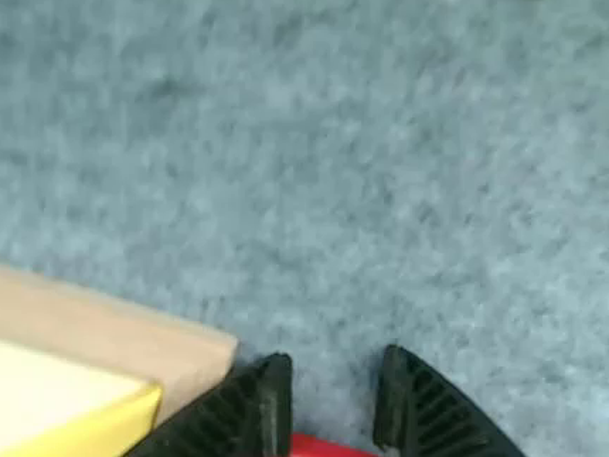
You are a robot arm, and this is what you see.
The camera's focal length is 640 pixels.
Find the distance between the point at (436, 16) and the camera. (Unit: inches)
4.3 in
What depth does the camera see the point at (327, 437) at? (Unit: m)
0.122 m
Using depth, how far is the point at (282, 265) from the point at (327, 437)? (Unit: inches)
1.4 in
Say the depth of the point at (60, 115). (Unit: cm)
11.6 cm
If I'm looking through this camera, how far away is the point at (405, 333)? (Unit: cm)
11.8 cm
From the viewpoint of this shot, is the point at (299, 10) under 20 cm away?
yes
